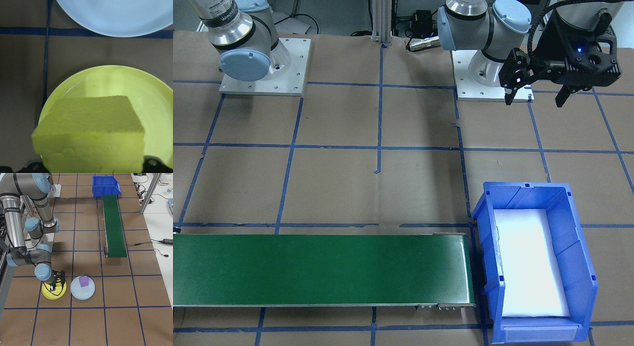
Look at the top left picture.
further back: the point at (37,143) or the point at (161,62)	the point at (161,62)
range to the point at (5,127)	251 mm
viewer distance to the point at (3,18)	232 mm
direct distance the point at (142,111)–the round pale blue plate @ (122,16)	124 mm
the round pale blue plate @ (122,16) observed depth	211 mm
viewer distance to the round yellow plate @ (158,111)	220 mm
